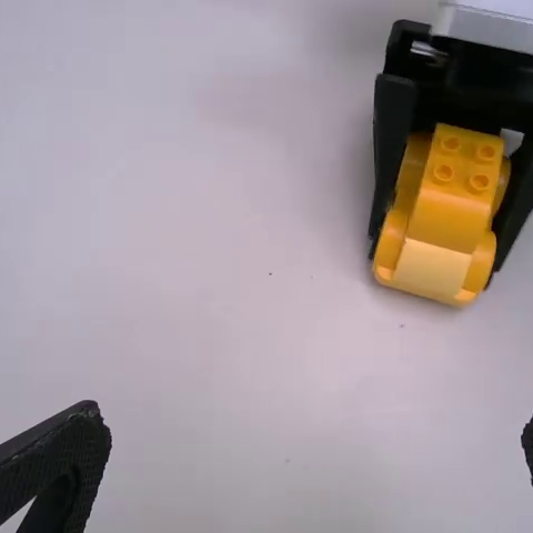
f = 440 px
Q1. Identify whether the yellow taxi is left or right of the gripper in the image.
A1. right

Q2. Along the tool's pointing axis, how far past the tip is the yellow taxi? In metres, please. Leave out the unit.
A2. 0.115

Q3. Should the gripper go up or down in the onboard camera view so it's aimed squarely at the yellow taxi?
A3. up

